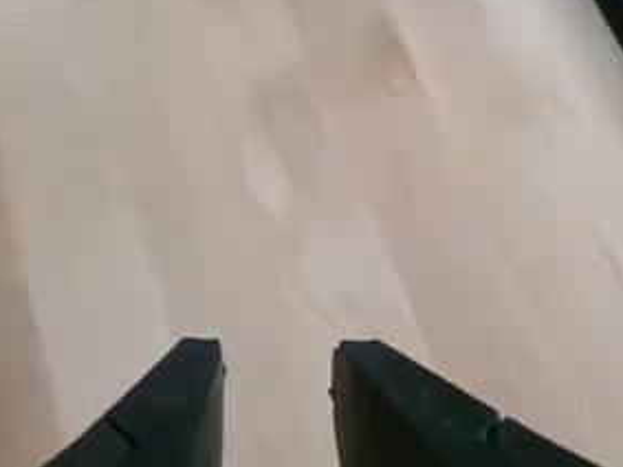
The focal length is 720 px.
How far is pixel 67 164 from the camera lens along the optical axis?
10.72 inches

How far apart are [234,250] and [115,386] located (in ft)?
0.229

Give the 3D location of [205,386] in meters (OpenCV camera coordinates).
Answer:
(-0.013, 0.018, 0.083)

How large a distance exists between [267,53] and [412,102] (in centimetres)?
6.8

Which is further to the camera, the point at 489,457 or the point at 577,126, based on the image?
the point at 577,126

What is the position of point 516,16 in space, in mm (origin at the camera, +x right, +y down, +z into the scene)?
(98, -106, 365)

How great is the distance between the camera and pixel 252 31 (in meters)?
0.320

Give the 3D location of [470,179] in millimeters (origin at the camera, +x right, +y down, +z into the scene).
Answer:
(67, -23, 321)

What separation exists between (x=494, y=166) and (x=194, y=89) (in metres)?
0.135

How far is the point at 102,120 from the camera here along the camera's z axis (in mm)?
284

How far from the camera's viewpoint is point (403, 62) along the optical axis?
0.336 m

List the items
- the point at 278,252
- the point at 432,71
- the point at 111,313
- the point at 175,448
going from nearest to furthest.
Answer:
the point at 175,448
the point at 111,313
the point at 278,252
the point at 432,71

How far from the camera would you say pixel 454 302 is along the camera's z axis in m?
0.296

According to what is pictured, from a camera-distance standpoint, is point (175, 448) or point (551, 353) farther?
point (551, 353)

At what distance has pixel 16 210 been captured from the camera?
0.260 meters

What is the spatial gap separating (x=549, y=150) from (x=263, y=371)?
0.554ft

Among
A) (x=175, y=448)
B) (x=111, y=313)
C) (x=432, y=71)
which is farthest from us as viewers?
(x=432, y=71)

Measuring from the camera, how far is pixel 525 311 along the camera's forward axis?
0.304 metres

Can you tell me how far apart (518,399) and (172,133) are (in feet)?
0.565

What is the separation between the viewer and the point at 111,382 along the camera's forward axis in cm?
24.6

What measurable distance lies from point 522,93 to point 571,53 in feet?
0.129

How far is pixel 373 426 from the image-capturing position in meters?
0.088

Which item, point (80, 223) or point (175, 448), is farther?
point (80, 223)
